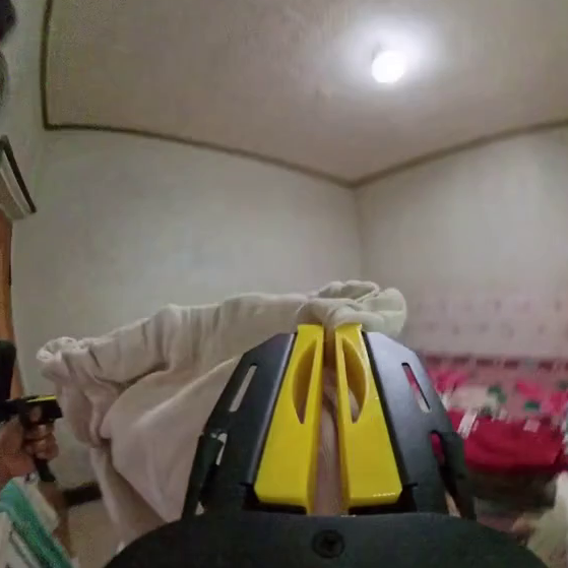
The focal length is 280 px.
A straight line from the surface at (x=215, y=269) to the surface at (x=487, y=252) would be 322 cm long.
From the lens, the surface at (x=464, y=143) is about 302 cm away.
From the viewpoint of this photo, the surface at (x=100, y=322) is 248 cm away.
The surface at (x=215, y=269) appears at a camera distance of 319 cm.
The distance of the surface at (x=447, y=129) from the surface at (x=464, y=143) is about 46 cm.
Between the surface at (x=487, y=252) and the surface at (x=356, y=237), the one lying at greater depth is the surface at (x=356, y=237).
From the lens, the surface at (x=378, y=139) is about 318 cm away.
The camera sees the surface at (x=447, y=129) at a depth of 279 cm.
